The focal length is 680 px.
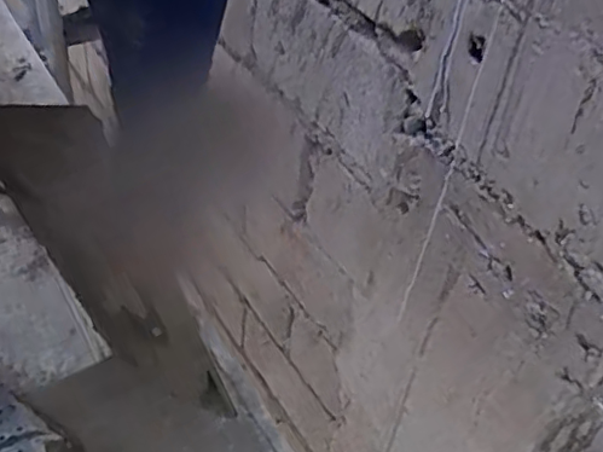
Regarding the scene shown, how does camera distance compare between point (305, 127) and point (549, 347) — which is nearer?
point (549, 347)

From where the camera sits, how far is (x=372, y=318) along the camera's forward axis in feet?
3.79

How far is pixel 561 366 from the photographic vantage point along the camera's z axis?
2.668ft

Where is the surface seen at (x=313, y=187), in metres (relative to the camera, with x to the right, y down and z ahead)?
(0.021, -0.067, 1.199)

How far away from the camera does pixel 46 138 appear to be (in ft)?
1.67

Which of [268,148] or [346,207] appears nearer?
[346,207]

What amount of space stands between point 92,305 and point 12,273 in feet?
1.58

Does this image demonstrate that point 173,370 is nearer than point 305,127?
Yes

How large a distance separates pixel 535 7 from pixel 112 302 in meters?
0.50

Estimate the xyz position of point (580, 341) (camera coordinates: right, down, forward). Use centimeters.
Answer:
(31.4, 13.0, 77.1)

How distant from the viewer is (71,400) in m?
0.90

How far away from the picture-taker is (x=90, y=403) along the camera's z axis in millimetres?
896

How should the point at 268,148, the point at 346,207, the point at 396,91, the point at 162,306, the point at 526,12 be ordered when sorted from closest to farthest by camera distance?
the point at 162,306 < the point at 526,12 < the point at 396,91 < the point at 346,207 < the point at 268,148

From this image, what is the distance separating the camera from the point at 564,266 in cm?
75.2

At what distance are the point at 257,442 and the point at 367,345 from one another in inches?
15.38

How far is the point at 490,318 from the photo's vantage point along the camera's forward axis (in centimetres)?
89.4

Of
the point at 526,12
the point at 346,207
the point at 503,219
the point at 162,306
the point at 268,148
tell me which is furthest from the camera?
the point at 268,148

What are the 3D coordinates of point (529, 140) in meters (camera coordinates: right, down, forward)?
(0.245, -0.092, 0.734)

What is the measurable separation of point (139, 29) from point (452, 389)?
752mm

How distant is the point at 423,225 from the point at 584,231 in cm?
26.8

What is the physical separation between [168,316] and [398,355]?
2.037ft

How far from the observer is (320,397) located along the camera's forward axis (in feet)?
4.79

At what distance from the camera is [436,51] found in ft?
2.67
